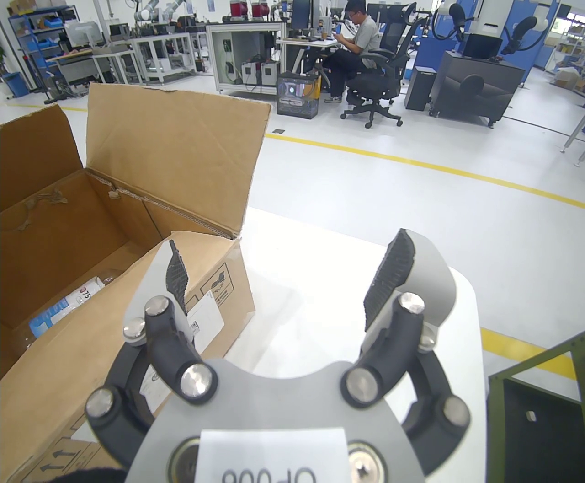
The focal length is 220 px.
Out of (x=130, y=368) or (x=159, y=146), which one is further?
(x=159, y=146)

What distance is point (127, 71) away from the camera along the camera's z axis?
147.72 inches

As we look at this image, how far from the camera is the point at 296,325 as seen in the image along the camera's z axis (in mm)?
310

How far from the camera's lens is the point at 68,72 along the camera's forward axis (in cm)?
338.2

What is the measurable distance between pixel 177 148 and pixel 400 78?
2894 millimetres

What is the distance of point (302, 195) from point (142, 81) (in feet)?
14.020

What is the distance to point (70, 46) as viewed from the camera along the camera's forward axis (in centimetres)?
344.3

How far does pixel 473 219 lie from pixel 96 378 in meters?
1.825

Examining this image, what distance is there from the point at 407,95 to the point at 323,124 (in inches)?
54.63

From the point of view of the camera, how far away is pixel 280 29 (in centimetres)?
243.4

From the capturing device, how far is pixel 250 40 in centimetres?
277.9

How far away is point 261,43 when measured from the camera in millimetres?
2831

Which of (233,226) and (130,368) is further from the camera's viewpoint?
(233,226)

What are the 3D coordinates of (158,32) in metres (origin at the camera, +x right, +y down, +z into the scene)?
(-2.249, -3.603, 3.611)

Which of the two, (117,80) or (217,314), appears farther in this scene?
(117,80)

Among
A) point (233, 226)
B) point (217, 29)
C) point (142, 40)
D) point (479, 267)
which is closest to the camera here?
point (233, 226)

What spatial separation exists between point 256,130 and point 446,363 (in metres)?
0.356

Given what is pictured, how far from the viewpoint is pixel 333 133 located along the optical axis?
7.363 ft

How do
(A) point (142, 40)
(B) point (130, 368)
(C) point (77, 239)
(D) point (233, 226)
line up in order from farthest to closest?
1. (A) point (142, 40)
2. (C) point (77, 239)
3. (D) point (233, 226)
4. (B) point (130, 368)

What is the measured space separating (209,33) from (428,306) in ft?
12.699

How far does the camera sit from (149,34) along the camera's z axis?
11.648 ft

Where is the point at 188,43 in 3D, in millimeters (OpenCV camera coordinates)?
(-1865, -3680, 3970)

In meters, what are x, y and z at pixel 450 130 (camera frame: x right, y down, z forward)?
(1.857, -1.171, 2.330)
